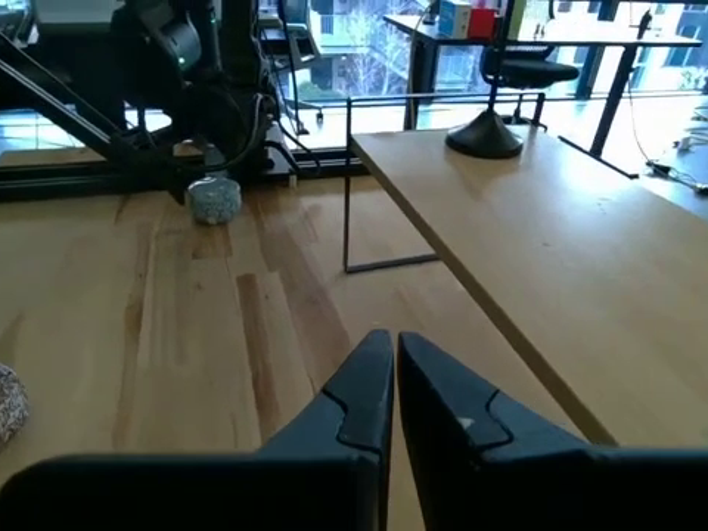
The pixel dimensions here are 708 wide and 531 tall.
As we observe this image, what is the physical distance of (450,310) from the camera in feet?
1.57

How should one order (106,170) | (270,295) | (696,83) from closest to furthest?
(270,295) → (106,170) → (696,83)

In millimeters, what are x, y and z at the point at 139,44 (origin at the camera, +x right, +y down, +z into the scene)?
(-172, -177, 384)

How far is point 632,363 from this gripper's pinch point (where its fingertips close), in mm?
155

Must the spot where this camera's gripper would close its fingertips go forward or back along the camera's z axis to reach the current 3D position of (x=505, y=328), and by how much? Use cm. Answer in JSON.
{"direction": "forward", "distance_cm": 13.1}

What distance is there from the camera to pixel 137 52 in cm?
38.9

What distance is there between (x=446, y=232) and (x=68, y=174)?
579 mm

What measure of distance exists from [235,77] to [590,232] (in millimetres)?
468

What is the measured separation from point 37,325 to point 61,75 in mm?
699

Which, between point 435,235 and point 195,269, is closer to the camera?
point 435,235

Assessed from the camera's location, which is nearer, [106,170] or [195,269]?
[195,269]

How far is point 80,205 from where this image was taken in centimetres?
61.5

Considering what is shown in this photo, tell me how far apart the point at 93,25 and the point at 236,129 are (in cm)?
58.5

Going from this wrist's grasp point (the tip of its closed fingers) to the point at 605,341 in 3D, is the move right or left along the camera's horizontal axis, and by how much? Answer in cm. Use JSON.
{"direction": "right", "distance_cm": 10.8}

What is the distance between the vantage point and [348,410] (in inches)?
2.67

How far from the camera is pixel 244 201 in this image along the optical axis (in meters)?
0.65

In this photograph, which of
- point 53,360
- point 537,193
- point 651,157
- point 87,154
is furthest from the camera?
point 651,157

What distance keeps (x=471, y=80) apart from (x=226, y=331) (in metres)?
3.29

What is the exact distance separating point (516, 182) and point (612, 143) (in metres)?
3.66

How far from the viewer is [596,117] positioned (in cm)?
359.2

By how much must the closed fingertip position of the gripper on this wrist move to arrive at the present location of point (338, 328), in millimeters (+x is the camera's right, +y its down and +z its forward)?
(-26, 40, 340)

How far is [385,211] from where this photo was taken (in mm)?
643

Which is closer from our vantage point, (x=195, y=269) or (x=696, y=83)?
(x=195, y=269)

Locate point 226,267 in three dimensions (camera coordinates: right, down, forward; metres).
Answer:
(-0.138, 0.002, 0.520)

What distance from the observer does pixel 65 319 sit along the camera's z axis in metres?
0.44

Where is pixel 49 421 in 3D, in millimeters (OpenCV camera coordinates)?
(-223, 114, 348)

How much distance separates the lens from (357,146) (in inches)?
16.88
